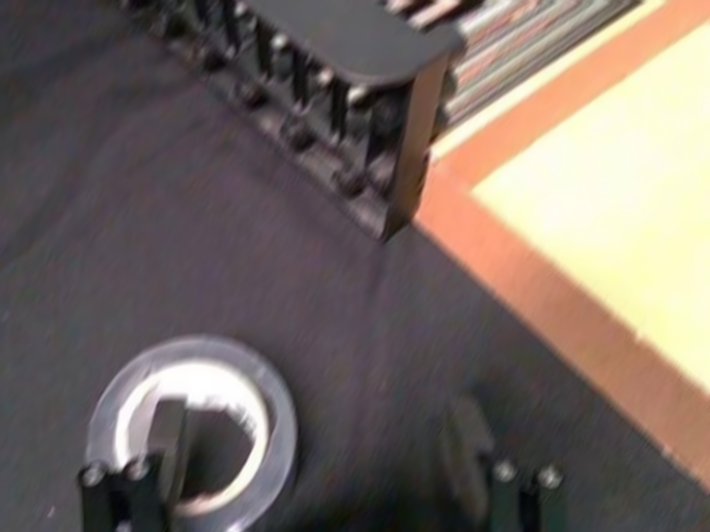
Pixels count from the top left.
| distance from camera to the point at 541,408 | 212 mm |
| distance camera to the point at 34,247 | 235 mm |
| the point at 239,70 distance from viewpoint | 267 mm |
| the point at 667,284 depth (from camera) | 237 mm |
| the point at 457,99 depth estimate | 221 mm |
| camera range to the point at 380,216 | 241 mm |
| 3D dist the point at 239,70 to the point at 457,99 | 101 mm |
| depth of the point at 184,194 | 251 mm |
